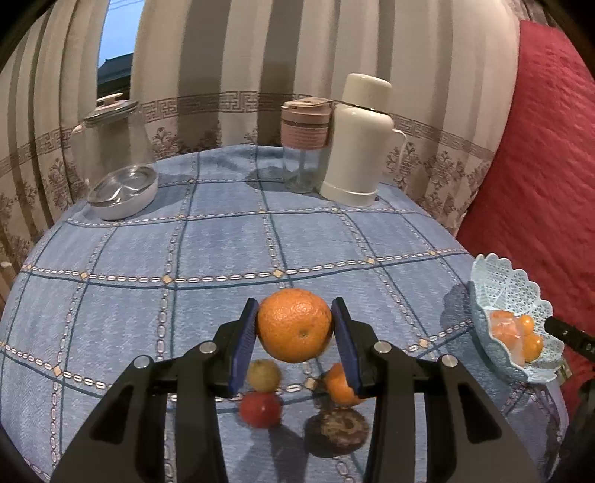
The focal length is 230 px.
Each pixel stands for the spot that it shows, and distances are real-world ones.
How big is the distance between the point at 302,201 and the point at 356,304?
0.717 ft

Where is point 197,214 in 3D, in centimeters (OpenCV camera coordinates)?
(-15.1, -4.8, 33.0)

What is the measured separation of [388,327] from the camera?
0.213 m

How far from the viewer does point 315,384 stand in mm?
164

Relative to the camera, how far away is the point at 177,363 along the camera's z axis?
66 mm

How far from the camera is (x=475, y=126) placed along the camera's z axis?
1.955ft

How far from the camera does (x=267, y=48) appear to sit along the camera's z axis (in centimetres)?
39.3

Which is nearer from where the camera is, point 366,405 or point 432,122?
point 366,405

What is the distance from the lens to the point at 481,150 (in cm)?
67.0

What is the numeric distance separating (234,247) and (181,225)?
96mm

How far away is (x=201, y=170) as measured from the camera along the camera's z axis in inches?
17.08

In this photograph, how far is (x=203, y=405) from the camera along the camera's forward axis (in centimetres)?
4.8

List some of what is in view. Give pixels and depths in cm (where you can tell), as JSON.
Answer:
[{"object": "glass jar", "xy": [108, 138]}, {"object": "lidded tumbler", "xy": [305, 145], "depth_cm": 36.1}, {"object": "cream thermos jug", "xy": [359, 141], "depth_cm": 34.7}, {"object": "table", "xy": [223, 242], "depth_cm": 28.5}, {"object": "window", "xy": [115, 37]}, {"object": "red quilted cushion", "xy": [539, 167]}]

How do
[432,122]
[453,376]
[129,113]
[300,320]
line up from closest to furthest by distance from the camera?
[453,376] < [300,320] < [129,113] < [432,122]

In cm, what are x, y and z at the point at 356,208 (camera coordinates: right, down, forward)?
(11.1, -6.7, 40.4)

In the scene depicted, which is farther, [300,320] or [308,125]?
[308,125]

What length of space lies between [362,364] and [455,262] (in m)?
0.345

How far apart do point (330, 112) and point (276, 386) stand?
0.396 m
